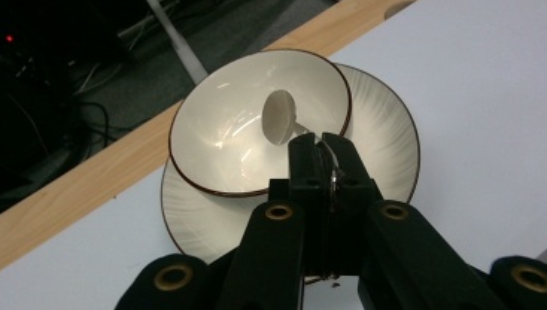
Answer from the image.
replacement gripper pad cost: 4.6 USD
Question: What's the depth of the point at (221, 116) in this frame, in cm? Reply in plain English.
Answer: Its depth is about 23.0 cm.

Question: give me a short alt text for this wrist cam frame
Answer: Gripper over a bowl on a plate

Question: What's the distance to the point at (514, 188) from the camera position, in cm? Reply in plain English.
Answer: Looks like 19.2 cm.

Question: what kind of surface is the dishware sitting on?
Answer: It's on a pale, smooth tabletop with a wood-coloured edge strip.

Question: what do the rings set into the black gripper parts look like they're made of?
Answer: brass-coloured metal

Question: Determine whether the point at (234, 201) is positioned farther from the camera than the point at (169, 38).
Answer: No

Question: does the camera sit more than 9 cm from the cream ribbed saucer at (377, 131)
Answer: Yes

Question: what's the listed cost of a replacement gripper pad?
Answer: A replacement gripper pad is listed at 4.6 USD.

